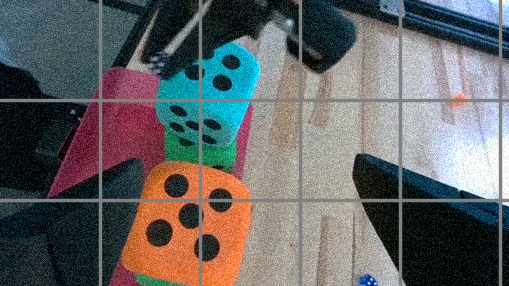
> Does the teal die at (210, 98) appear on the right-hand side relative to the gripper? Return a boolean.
False
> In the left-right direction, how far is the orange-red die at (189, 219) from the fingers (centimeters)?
left: 3.6
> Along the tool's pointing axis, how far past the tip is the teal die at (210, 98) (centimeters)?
14.0
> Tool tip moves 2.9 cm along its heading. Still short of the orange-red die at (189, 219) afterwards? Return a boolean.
True
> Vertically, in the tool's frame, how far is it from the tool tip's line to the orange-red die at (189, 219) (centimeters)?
down: 7.3
